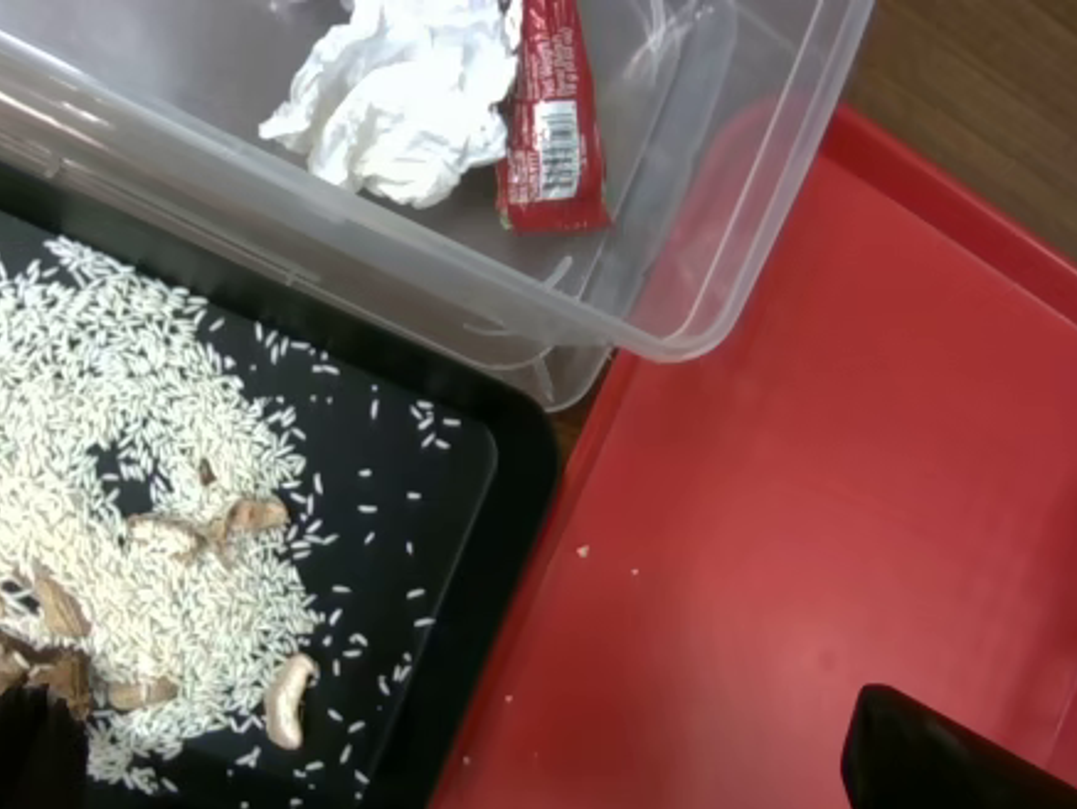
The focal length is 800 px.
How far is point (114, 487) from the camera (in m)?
0.270
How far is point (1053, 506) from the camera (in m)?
0.372
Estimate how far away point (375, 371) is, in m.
0.290
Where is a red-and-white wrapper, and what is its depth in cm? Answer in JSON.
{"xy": [553, 164], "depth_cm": 27.9}
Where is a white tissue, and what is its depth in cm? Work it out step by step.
Location: (390, 119)
Opposite edges: (282, 103), (496, 103)
Apparent size = 496 - 282 = 214 px
True size ≈ 6.9 cm
Depth = focal length · true size / apparent size = 800 · 6.9 / 214 = 25.8 cm
